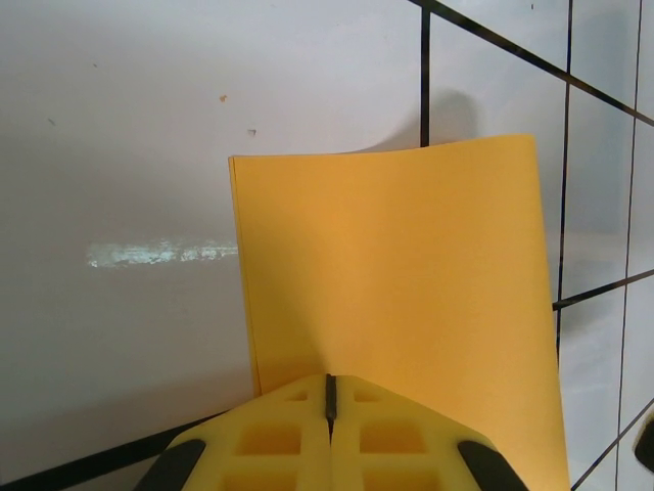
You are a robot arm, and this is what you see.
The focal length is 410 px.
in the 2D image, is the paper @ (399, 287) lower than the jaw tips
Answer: no
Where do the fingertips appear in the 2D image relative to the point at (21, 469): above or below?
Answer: above
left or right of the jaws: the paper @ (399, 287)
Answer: right
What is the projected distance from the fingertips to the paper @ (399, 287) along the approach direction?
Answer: approx. 22 mm
